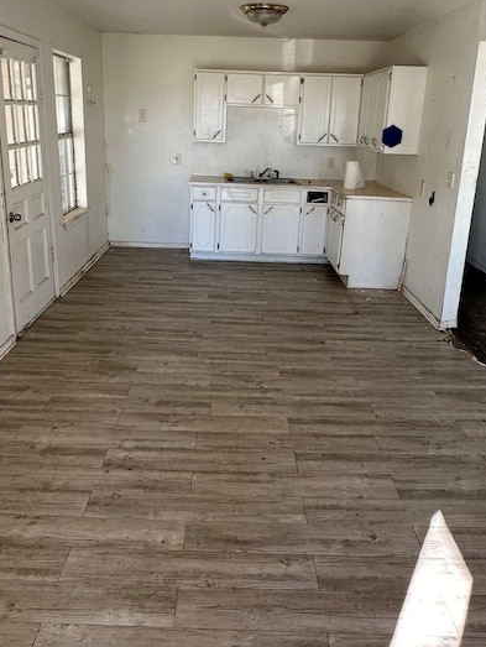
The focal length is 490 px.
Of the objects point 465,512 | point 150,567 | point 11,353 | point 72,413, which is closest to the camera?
point 150,567

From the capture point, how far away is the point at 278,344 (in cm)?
374

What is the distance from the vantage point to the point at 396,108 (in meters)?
4.39

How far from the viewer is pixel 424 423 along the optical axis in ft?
9.47

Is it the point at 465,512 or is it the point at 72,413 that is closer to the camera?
the point at 465,512

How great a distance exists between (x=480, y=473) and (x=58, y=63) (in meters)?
4.73

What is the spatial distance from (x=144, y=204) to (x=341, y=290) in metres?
2.68

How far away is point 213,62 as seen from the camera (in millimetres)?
5371

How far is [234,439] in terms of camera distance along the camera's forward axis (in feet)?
8.75

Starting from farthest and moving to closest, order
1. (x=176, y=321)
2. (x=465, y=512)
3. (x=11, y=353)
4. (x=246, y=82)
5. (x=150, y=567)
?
1. (x=246, y=82)
2. (x=176, y=321)
3. (x=11, y=353)
4. (x=465, y=512)
5. (x=150, y=567)

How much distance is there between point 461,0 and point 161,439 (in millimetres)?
3732

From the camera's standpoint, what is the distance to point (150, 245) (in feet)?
20.1

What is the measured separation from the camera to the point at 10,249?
335 centimetres

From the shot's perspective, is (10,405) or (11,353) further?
(11,353)

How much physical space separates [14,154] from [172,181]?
8.92 feet

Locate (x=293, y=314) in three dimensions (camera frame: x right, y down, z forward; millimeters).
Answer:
(434, -100, 4289)

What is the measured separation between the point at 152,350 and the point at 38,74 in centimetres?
235

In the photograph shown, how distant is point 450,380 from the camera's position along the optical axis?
3.34 meters

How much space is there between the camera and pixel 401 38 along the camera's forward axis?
4.89m

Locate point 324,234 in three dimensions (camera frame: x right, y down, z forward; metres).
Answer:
(0.93, -1.05, 5.55)

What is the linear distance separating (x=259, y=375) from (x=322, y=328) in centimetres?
97

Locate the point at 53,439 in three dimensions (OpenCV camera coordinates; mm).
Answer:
(-974, 577, 2583)

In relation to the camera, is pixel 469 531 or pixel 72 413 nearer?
pixel 469 531
